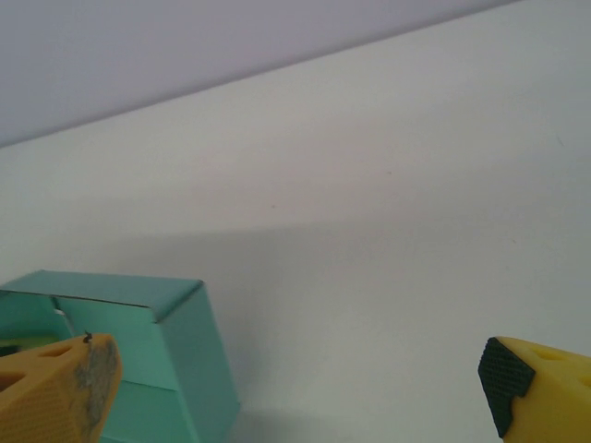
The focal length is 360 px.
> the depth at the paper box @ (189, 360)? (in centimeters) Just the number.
22.0
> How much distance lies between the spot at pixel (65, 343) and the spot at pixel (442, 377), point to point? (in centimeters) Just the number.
25.5
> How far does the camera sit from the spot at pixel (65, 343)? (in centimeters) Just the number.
8.6
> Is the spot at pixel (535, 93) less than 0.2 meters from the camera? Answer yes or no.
no
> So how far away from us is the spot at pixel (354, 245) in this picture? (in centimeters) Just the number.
34.0
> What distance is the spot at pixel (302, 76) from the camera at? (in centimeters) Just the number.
50.0
